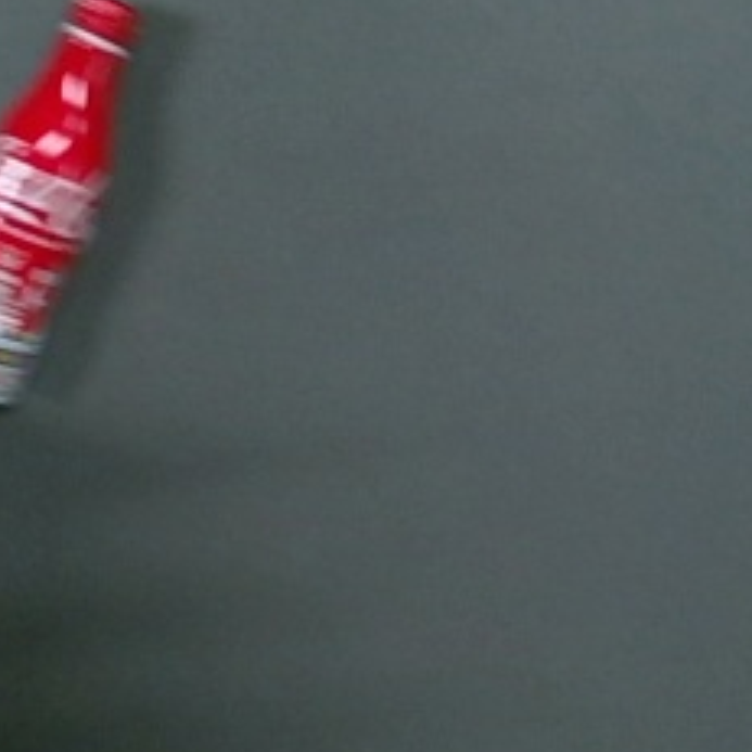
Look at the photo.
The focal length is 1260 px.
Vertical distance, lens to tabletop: 23.3 inches
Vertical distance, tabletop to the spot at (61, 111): 1.7 inches
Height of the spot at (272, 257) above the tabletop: 0.0 inches
